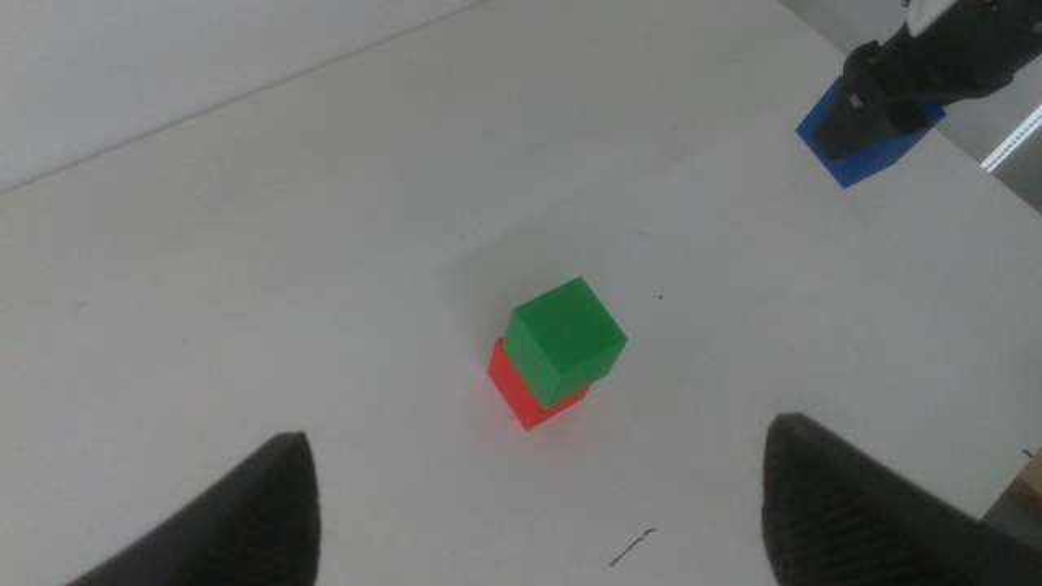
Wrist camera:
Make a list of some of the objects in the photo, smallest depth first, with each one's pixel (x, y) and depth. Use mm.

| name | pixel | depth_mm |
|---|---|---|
| green cube | [562, 341] | 427 |
| red cube | [502, 371] | 494 |

